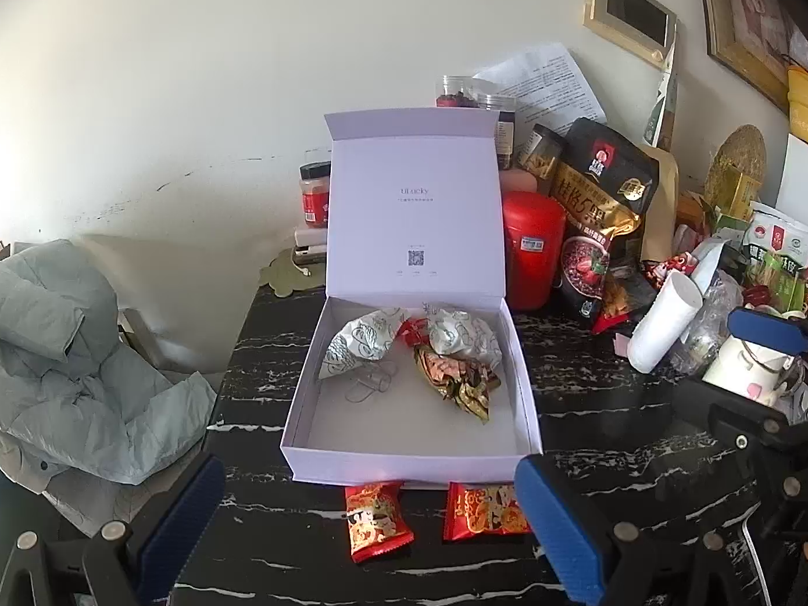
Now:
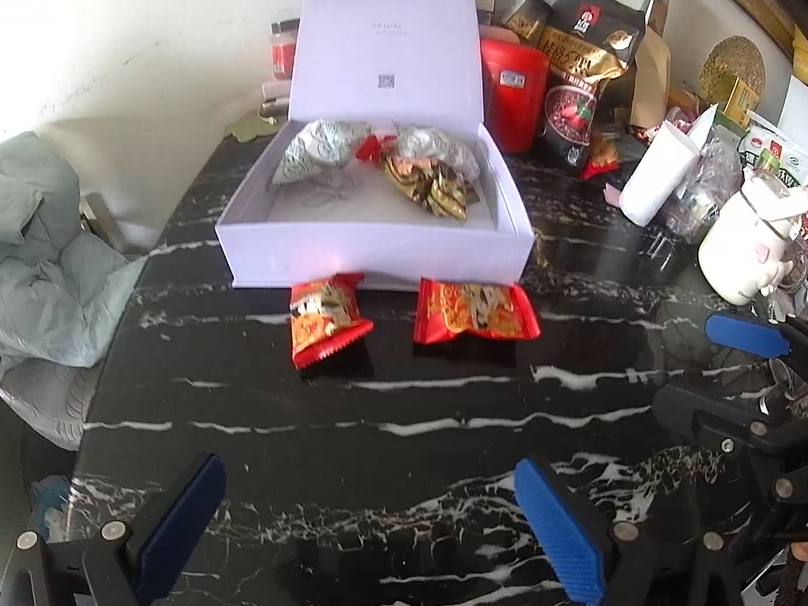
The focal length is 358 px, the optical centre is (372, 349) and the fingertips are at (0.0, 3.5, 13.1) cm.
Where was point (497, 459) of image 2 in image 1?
out of view
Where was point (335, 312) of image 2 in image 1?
[383, 523]
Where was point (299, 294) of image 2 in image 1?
[353, 502]
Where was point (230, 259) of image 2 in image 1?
[291, 464]
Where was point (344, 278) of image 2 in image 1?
[389, 489]
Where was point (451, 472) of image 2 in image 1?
out of view
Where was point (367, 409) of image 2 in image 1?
[407, 589]
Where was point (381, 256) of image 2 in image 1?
[418, 472]
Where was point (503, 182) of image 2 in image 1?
[521, 377]
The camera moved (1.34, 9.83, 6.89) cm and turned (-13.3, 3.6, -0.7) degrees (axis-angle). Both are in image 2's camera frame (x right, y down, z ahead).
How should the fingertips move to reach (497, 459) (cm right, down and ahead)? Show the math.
Match in image 1: out of view, so can't triangulate
Depth by eye ≈ 19.2 cm
Right of the camera ≈ 7.3 cm
Down from the camera ≈ 6.4 cm
Offset = (right, down, depth) − fingertips = (7.3, 6.4, 19.2) − (0.0, 3.5, 13.1) = (7.3, 2.9, 6.1) cm
Between the fingers? no
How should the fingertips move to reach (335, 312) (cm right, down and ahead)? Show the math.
Match in image 1: (383, 523)
Lens distortion: too large to triangulate
Depth by eye ≈ 21.9 cm
Right of the camera = (x − centre x) × depth / focal length = (335 − 372) × 21.9 / 358 = -2.3 cm
Down from the camera = (y − centre y) × depth / focal length = (312 − 349) × 21.9 / 358 = -2.3 cm
Offset = (right, down, depth) − fingertips = (-2.3, -2.3, 21.9) − (0.0, 3.5, 13.1) = (-2.3, -5.8, 8.8) cm
Between the fingers? no
